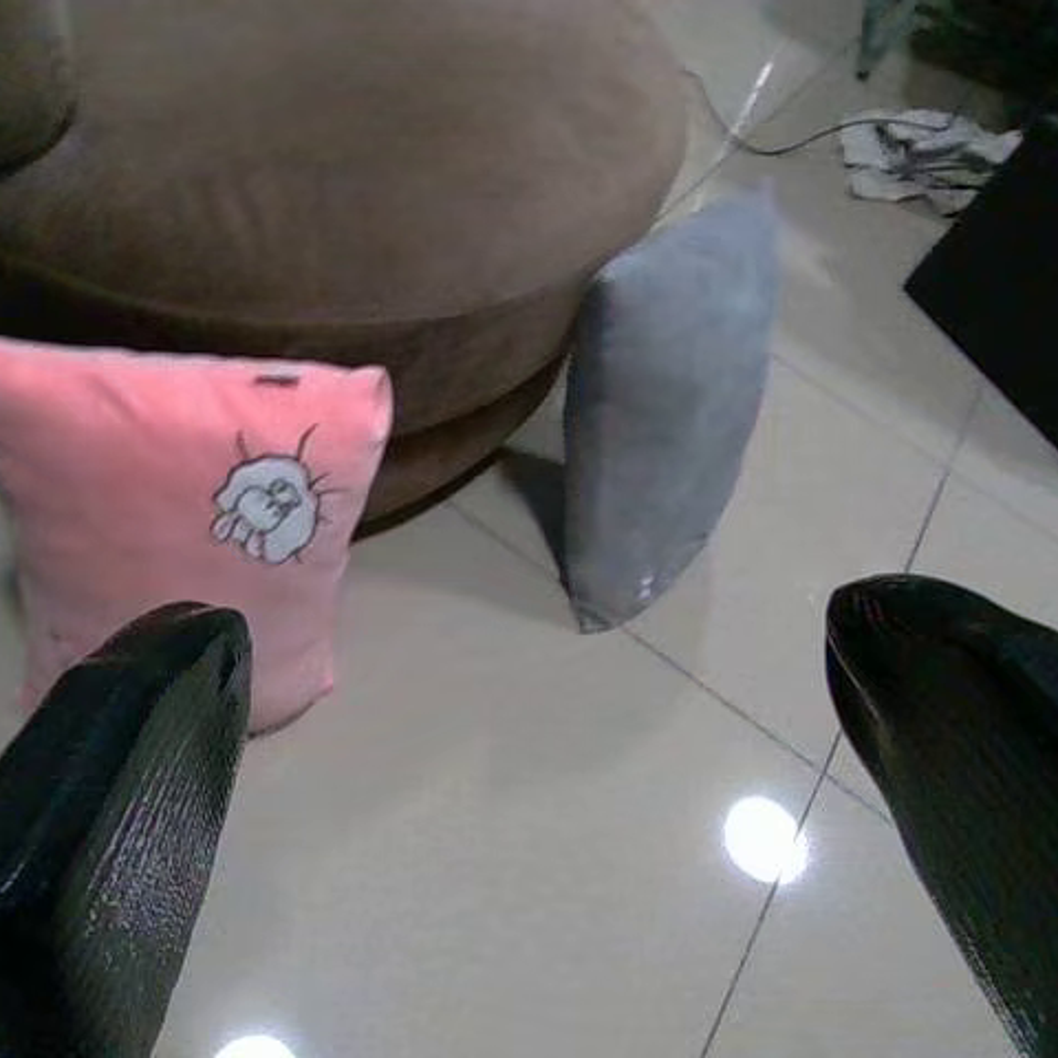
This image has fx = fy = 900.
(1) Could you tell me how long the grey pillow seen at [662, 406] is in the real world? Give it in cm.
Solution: Physically, the grey pillow seen at [662, 406] is about 37.8 cm in length.
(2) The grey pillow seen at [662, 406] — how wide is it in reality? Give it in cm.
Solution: The grey pillow seen at [662, 406] has a width of 17.3 cm.
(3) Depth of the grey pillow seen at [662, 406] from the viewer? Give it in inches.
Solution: The distance from the camera to the grey pillow seen at [662, 406] is 29.8 in.
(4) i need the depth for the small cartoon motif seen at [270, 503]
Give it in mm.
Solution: The distance from the camera to the small cartoon motif seen at [270, 503] is 569 mm.
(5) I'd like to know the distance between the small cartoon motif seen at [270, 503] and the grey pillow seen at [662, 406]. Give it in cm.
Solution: In the real scene, the small cartoon motif seen at [270, 503] and the grey pillow seen at [662, 406] are separated by 35.5 cm, point to point.
